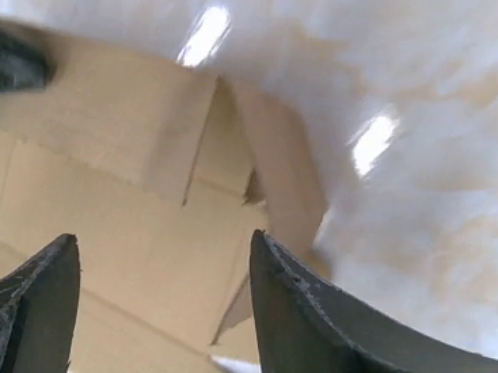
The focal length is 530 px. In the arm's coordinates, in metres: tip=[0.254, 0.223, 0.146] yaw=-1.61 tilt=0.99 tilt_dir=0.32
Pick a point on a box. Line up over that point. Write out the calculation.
Box: at (144, 155)
Going straight down, the gripper lands at: (291, 220)
Offset right in the picture ≈ -0.032 m
Offset up in the picture ≈ 0.029 m
Picture right, in the arm's axes = (cos(yaw), sin(yaw)) = (cos(-1.61), sin(-1.61)) = (-0.039, -0.999)
Picture up, in the arm's axes = (-sin(yaw), cos(yaw)) = (0.999, -0.039)
Move = offset right × picture right + offset up × picture up = -0.032 × (-0.039, -0.999) + 0.029 × (0.999, -0.039) = (0.030, 0.031) m
New position = tip + move = (0.254, 0.223) + (0.030, 0.031) = (0.284, 0.254) m
Length of the move = √(0.030² + 0.031²) = 0.043 m
Lined up before moving (within 0.02 m)? 0.043 ≥ 0.02, so no
